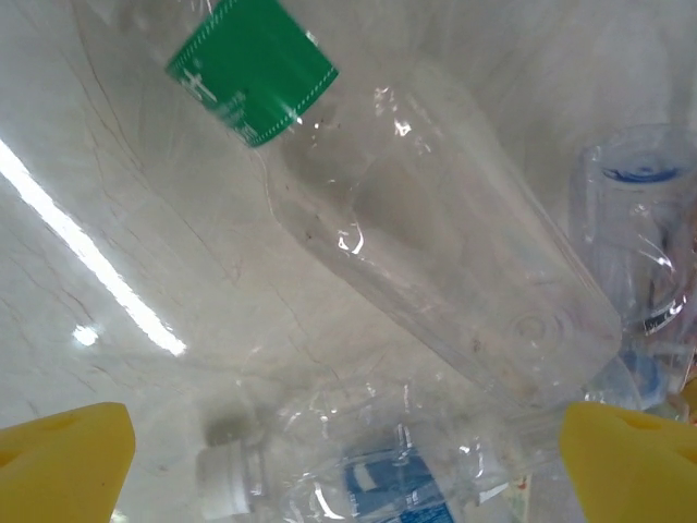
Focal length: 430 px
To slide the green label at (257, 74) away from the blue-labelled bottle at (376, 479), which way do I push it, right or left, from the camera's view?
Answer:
Left
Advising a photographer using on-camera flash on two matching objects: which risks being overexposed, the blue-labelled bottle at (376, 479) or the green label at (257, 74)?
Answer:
The green label
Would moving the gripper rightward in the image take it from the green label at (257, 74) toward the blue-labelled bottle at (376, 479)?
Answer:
Yes
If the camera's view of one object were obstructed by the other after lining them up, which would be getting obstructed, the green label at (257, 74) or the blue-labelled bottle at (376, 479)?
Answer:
The blue-labelled bottle
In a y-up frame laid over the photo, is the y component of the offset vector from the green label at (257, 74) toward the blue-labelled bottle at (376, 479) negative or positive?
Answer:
Negative
